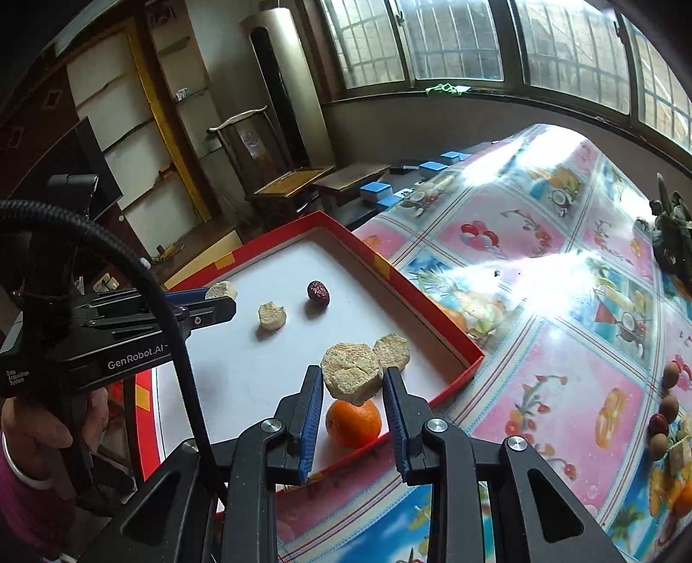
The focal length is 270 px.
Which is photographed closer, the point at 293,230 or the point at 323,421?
the point at 323,421

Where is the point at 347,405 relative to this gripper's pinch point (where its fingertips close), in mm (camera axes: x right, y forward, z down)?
(-1, 21, 21)

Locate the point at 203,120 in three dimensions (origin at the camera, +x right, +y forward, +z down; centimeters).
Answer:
(-96.4, 125.3, -125.1)

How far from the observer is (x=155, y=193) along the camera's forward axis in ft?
4.574

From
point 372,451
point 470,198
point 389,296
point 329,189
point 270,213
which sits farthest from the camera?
point 270,213

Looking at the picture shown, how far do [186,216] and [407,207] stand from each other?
6.369 ft

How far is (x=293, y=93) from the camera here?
1.288 meters

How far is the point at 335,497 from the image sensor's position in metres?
0.142

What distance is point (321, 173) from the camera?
1370 mm

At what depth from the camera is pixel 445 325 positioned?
7.40 inches

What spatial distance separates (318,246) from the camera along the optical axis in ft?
1.029

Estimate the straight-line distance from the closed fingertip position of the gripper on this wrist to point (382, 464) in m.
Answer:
0.072

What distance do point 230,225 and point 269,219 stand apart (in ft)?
0.917

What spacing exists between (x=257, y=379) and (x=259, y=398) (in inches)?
0.70

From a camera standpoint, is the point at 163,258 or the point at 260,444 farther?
the point at 163,258

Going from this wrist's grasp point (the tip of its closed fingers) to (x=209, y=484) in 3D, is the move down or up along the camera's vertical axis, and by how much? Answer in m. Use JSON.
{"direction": "down", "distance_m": 0.016}

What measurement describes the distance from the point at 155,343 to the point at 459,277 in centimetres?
25.5

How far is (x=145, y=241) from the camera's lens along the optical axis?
1.506m

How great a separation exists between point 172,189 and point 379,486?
81.68 inches

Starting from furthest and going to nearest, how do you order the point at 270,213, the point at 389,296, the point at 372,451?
1. the point at 270,213
2. the point at 389,296
3. the point at 372,451

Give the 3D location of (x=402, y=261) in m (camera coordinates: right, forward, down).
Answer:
(0.058, 0.278, -0.050)

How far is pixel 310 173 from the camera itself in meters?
1.452

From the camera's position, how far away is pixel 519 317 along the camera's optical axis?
7.88 inches

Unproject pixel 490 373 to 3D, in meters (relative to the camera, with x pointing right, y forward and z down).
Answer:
(0.107, 0.176, 0.049)

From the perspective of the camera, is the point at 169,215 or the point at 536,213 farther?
the point at 169,215

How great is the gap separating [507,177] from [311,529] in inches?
17.01

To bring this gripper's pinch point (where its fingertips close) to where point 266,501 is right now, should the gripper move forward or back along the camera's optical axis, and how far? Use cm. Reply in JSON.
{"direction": "back", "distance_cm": 7.9}
